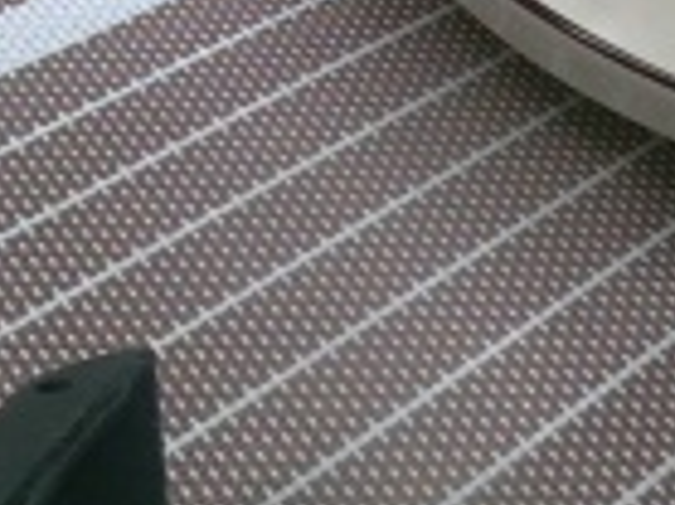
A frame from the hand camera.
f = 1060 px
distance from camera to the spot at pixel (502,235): 15 cm
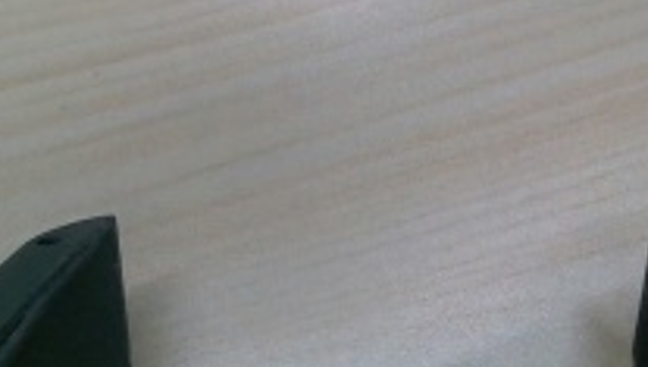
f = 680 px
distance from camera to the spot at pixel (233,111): 13 cm
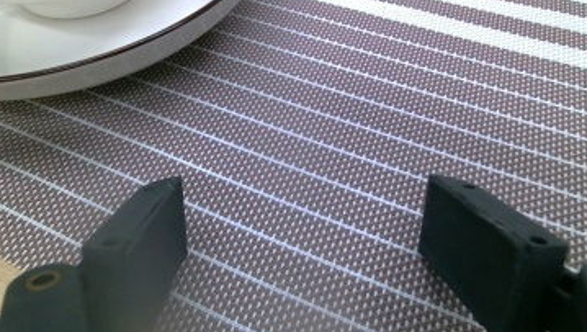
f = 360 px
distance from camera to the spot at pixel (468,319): 10 cm
